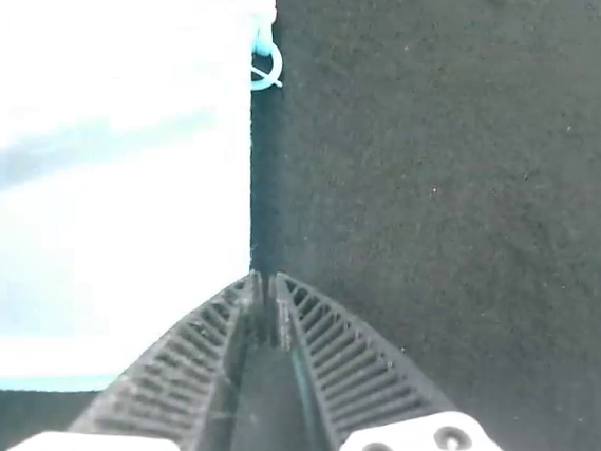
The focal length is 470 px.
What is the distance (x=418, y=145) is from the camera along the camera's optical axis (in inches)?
7.48

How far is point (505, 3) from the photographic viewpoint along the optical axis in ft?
0.71

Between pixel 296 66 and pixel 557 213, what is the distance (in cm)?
12.1

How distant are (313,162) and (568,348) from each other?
11.7cm

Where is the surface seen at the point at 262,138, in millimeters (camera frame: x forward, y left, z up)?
(181, 14, 33)

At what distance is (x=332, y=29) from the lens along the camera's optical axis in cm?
20.3

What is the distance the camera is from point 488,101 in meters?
0.20

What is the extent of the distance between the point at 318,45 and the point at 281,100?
0.103 ft

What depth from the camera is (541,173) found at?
0.630 ft

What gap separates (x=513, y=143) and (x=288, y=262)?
107mm

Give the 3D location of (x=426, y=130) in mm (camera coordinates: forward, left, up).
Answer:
(192, -51, 39)

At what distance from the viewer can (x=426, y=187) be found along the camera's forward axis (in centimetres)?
18.5

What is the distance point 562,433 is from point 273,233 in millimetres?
123

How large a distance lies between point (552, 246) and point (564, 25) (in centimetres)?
11.0

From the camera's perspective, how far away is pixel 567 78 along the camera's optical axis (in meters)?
0.21

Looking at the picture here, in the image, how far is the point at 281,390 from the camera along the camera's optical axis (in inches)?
6.56

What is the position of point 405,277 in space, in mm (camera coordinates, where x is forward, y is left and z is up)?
(173, -38, -19)

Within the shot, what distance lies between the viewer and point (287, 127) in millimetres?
187
